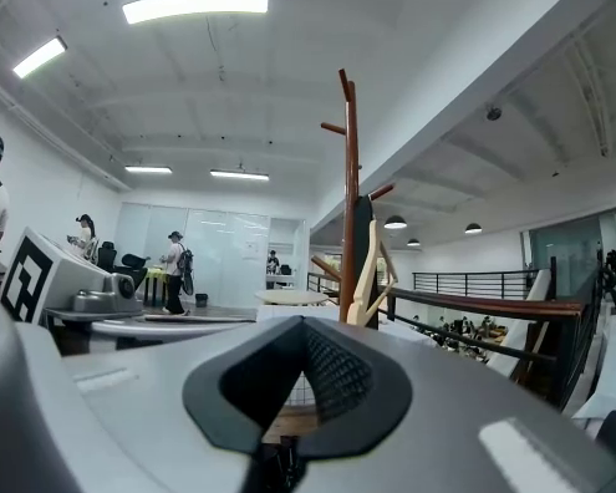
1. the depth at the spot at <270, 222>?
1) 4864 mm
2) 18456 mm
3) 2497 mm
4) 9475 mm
1
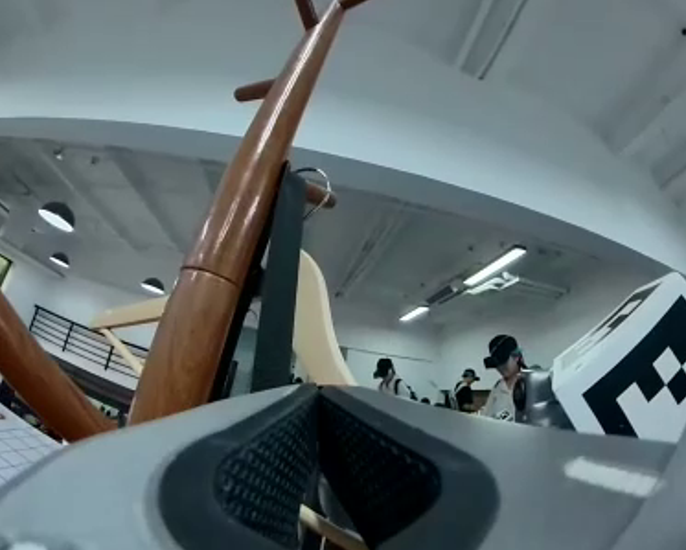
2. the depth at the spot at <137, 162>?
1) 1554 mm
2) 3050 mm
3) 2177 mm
2
